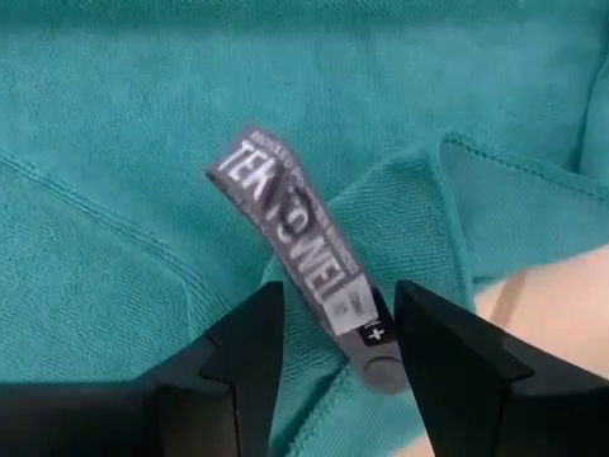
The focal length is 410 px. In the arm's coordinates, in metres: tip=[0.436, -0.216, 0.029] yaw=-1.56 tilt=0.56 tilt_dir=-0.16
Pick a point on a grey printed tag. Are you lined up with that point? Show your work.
Grey printed tag: pixel (291, 236)
Spot straight below the gripper: (344, 304)
Error right in the picture ≈ -0.015 m
Error up in the picture ≈ 0.016 m
Picture right, in the arm's axes = (cos(yaw), sin(yaw)) = (cos(-1.56), sin(-1.56)) = (0.011, -1.000)
Picture up, in the arm's axes = (-sin(yaw), cos(yaw)) = (1.000, 0.011)
Move = error right * picture right + error up * picture up = -0.015 * (0.011, -1.000) + 0.016 * (1.000, 0.011) = (0.016, 0.015) m
Goal = tip + move = (0.436, -0.216) + (0.016, 0.015) = (0.452, -0.201) m
Distance to move = sqrt(0.016^2 + 0.015^2) = 0.022 m
Lined up (within 0.02 m)? 0.022 >= 0.02, so no
